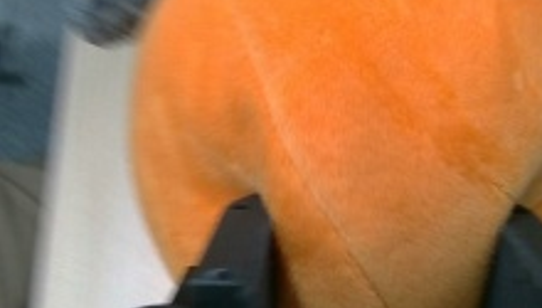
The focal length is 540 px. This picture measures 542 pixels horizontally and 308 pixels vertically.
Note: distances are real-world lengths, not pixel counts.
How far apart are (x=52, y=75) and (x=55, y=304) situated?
1219 mm

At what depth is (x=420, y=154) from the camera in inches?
3.13

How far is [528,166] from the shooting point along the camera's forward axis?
0.081 meters

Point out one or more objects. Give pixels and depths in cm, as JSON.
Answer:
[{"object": "ball", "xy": [365, 85], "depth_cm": 8.2}]

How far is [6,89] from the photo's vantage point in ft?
4.203

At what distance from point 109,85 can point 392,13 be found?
189 mm

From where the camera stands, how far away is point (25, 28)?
4.670ft

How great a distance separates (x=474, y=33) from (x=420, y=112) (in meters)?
0.015

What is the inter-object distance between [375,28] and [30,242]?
0.894ft

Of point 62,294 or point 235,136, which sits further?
point 62,294

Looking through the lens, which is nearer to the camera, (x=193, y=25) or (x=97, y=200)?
(x=193, y=25)

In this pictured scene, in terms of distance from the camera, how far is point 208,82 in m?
0.093

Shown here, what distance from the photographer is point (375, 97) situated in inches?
3.20

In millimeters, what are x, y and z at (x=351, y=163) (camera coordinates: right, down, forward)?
(12, 2, 81)

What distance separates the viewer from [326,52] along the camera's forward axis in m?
0.084

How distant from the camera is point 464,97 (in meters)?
0.079

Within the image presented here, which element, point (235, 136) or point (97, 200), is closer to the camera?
point (235, 136)

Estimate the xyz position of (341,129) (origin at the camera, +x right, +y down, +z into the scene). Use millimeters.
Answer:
(11, -4, 81)
